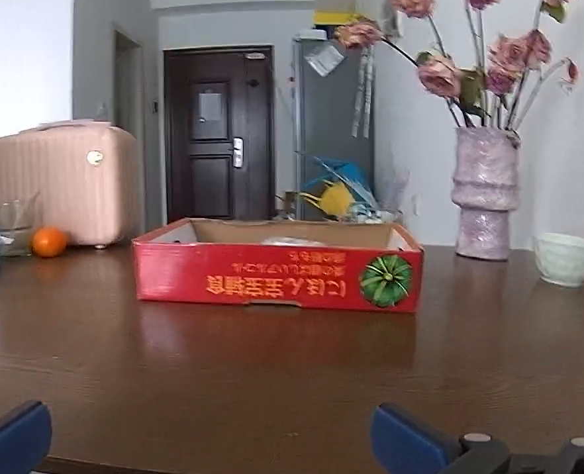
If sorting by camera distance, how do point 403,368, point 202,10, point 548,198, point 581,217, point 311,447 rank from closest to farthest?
point 311,447 < point 403,368 < point 581,217 < point 548,198 < point 202,10

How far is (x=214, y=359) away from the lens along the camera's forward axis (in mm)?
397

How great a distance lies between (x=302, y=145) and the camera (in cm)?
347.7

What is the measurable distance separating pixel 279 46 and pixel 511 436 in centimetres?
519.2

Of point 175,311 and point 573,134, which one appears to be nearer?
point 175,311

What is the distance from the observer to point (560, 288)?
67.2 centimetres

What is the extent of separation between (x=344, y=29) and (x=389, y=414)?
761 mm

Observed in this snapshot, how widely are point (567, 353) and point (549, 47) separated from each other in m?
0.587

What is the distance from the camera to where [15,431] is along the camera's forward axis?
0.091 meters

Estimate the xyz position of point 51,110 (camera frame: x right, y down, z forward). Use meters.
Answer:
(-1.541, -0.869, 2.893)

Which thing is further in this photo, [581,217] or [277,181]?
[277,181]

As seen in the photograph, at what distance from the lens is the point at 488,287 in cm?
66.3

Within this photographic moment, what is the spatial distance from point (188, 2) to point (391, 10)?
2.917m

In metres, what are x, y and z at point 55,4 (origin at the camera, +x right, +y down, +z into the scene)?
(-1.506, -1.625, 2.785)

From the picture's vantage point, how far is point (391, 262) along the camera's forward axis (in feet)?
1.732

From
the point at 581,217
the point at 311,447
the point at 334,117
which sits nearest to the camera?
the point at 311,447

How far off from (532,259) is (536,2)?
0.596 meters

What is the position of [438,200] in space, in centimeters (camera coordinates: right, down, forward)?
(59.1, -15.2, 192.9)

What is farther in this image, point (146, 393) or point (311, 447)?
point (146, 393)

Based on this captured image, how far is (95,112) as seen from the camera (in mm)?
3345

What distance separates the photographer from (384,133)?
3.113 metres

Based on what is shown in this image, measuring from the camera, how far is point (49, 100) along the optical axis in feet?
9.455

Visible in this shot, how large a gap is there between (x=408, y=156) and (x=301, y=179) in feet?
3.814
